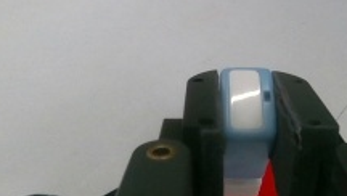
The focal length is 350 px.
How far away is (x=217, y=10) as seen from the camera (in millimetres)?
261

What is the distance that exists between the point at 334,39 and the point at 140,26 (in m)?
0.14

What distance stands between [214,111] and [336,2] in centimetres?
22.7

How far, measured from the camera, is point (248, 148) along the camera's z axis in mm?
99

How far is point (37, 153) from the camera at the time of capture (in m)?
0.18

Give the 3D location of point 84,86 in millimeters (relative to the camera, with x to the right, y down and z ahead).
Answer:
(-51, -6, 214)

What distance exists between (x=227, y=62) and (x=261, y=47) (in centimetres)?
2.8

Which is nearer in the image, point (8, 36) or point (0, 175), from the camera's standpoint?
point (0, 175)

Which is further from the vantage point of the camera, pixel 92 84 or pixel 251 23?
pixel 251 23

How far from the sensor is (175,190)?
66mm

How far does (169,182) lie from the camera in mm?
69

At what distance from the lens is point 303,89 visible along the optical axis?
99 mm

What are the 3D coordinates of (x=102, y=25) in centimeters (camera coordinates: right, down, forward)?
(-4.7, -4.9, 24.9)

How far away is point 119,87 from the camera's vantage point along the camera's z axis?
0.21 meters

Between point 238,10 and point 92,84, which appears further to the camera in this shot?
point 238,10

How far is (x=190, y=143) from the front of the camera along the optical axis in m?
0.09

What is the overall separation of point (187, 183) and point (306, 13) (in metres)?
0.23
